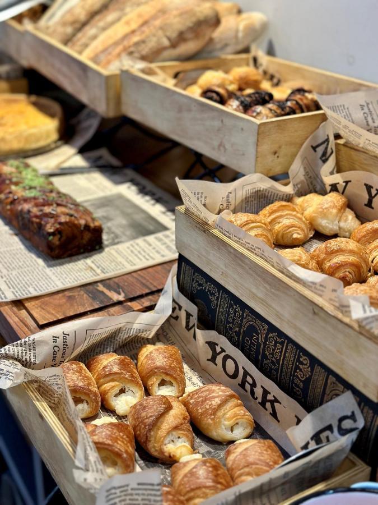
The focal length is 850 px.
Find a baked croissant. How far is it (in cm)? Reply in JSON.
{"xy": [218, 412], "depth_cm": 115.4}
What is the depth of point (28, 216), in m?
1.507
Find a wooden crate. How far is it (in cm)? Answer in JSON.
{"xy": [74, 73], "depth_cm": 177.0}
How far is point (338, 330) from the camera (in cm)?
107.5
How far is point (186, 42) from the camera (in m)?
1.648
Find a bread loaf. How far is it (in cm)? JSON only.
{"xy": [234, 35], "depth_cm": 170.3}
